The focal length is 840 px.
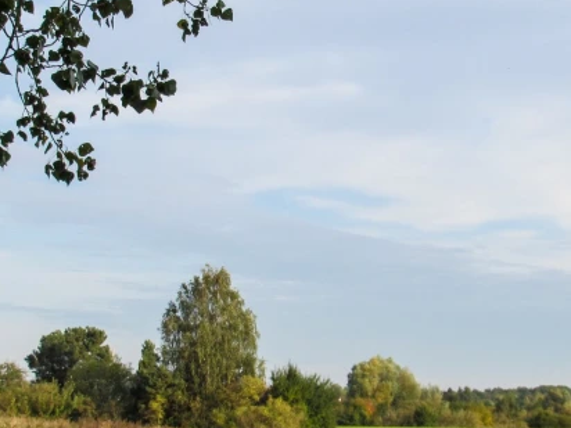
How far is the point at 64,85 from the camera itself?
20.0 ft

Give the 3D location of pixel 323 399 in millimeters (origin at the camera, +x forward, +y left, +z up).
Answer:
(50277, -2315, -11232)

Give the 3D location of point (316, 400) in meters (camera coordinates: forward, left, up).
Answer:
(50.08, -1.89, -11.27)

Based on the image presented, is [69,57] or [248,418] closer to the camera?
[69,57]

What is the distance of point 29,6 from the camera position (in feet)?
23.4

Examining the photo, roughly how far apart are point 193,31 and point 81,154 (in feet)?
5.14

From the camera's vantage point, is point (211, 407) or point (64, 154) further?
point (211, 407)

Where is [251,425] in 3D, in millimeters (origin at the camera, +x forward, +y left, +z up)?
(47145, 1902, -11983)

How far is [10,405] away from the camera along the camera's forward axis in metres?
48.8

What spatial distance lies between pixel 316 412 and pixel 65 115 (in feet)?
144

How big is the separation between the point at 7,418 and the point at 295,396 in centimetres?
1581

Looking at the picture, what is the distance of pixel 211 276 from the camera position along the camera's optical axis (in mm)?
50777

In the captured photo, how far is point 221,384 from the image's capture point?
4904 cm

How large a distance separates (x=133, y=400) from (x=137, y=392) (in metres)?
0.55

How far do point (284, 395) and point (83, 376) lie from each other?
13.3 metres

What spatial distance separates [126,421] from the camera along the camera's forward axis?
161 ft

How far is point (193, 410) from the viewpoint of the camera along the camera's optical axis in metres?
48.8

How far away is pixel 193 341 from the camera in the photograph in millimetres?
49303

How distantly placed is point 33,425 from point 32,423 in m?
0.37

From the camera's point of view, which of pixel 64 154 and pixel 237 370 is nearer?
pixel 64 154

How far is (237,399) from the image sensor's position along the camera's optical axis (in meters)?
48.2
